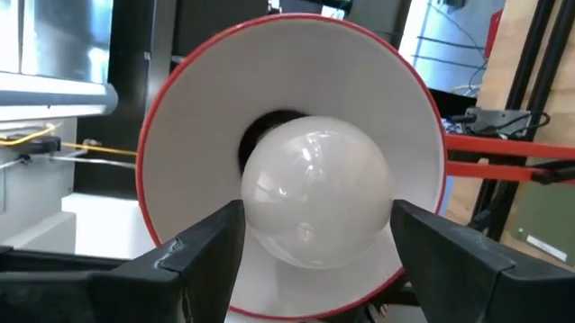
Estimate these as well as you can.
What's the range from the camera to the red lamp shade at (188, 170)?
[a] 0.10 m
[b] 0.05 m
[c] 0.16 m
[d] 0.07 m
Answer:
c
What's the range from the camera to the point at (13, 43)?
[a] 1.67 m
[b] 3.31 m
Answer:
a
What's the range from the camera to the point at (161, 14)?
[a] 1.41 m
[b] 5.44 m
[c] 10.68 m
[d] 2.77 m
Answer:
d
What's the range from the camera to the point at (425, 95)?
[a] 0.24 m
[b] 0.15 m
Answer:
b
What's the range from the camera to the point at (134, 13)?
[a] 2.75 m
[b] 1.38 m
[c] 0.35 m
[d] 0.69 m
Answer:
a
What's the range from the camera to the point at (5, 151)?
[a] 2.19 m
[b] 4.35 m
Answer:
a
